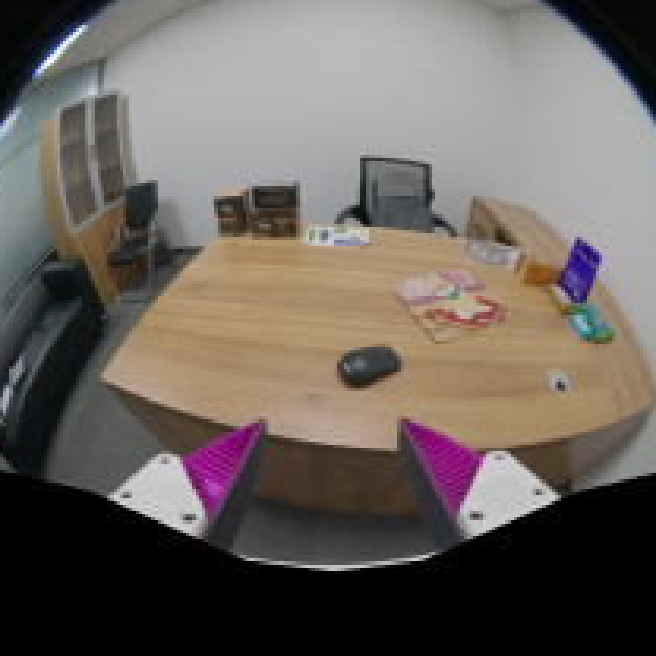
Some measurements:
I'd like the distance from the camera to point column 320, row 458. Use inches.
It's roughly 17.0 in from the lens.
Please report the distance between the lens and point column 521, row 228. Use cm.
It's about 102.1 cm away.
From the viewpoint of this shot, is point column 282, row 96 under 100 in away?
yes
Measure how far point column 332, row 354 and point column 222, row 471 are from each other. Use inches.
About 15.4 in.
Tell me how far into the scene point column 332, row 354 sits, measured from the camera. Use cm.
49.0 cm or so.
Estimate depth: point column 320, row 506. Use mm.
The camera is 848 mm from point column 320, row 506.
